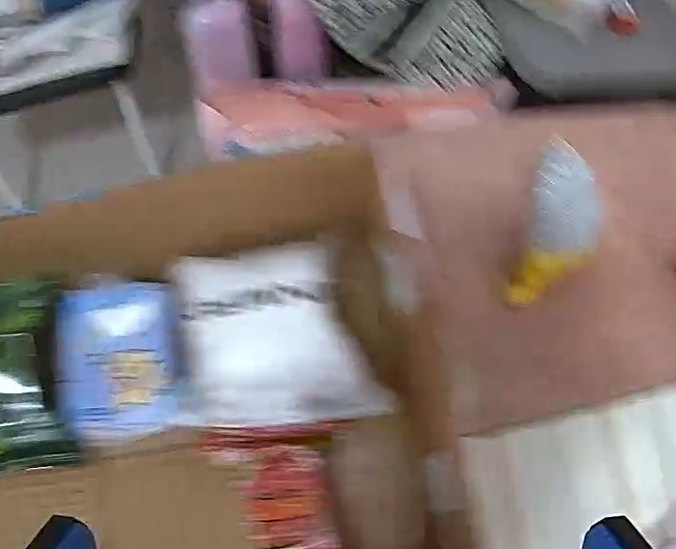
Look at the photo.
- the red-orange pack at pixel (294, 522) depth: 11.4 inches
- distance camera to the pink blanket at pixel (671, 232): 16.3 inches
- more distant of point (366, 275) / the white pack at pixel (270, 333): point (366, 275)
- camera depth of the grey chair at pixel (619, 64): 34.0 inches
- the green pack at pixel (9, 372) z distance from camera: 12.6 inches
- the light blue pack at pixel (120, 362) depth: 13.5 inches
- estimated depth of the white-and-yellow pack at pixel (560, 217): 15.1 inches
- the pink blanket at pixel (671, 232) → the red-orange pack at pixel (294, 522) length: 13.9 inches
